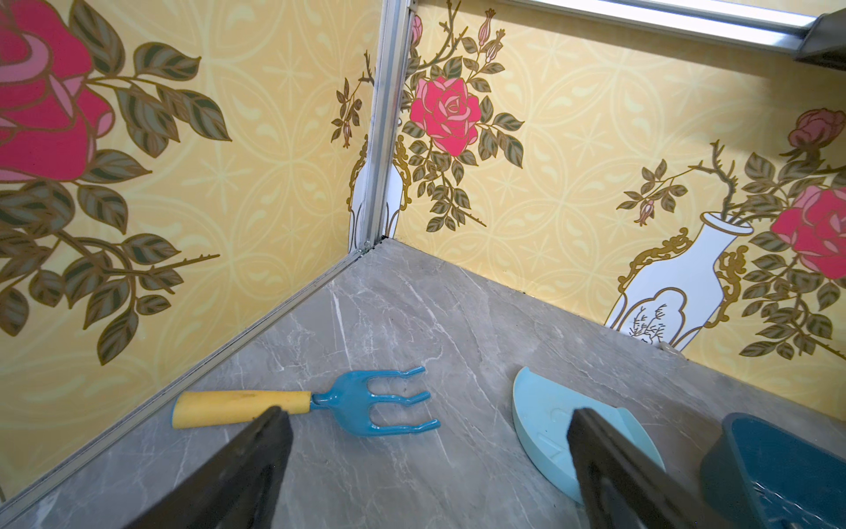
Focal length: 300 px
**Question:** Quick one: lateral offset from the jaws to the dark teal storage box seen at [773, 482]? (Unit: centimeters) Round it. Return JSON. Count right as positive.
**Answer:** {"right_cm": 36}

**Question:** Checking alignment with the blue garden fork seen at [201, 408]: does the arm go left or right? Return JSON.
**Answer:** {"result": "left"}

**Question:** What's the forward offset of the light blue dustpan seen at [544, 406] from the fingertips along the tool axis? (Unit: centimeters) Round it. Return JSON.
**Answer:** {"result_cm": 17}

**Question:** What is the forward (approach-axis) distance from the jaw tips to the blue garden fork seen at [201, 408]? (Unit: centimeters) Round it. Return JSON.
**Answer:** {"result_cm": 10}

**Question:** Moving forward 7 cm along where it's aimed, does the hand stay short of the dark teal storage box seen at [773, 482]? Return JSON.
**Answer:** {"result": true}

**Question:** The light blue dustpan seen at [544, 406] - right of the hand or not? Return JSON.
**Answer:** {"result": true}

